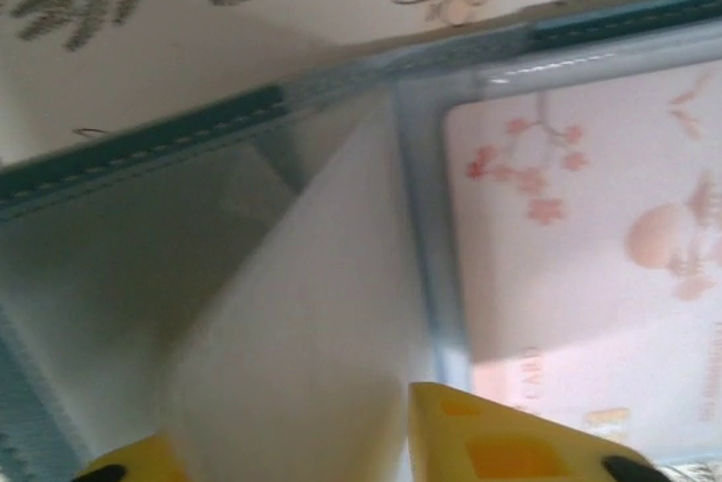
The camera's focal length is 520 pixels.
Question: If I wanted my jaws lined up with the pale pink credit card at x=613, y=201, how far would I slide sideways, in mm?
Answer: right 42

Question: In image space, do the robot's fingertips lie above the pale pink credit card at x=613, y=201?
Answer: no

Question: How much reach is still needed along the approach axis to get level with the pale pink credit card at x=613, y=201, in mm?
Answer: 11

